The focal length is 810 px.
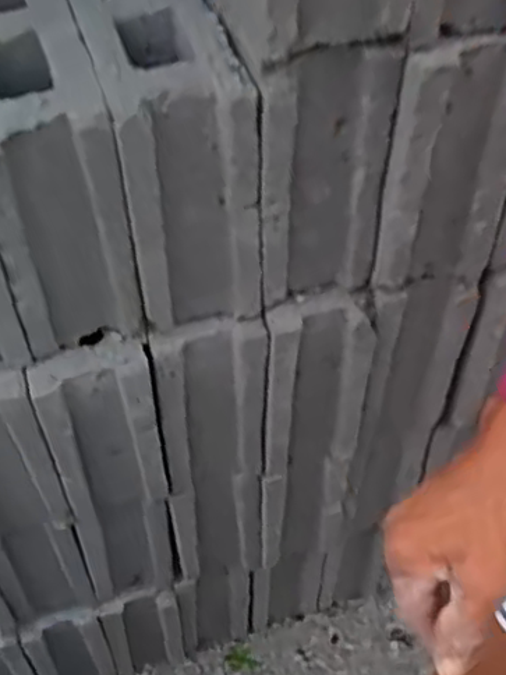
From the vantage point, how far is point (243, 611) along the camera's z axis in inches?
41.16

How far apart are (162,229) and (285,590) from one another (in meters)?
0.599

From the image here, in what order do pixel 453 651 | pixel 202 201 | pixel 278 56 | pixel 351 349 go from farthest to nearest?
pixel 351 349 → pixel 202 201 → pixel 278 56 → pixel 453 651

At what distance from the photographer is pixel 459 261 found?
0.698 m

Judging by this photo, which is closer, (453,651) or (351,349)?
(453,651)

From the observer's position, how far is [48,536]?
0.781 meters

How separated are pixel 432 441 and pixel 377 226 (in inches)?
11.95

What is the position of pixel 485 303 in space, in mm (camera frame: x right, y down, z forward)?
(206, -27, 744)

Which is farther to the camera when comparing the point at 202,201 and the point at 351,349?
the point at 351,349

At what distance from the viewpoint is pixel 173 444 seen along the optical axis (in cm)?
73.8

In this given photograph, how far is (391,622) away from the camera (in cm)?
112.5

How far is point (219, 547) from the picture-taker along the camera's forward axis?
2.968 ft

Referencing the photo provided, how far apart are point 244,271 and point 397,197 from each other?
12.6 centimetres

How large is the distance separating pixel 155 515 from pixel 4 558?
15.9cm

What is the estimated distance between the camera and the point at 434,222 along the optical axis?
66.1cm

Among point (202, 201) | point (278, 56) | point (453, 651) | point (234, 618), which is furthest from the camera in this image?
point (234, 618)

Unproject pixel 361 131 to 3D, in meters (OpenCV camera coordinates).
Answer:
(0.074, -0.138, 0.594)

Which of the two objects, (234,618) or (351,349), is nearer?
(351,349)

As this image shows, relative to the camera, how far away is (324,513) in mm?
892

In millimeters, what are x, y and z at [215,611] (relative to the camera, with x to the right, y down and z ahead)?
(-50, 363, 1027)

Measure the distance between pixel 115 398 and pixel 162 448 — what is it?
8.2 cm

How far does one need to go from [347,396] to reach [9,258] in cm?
34.3

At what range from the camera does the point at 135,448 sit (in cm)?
72.7
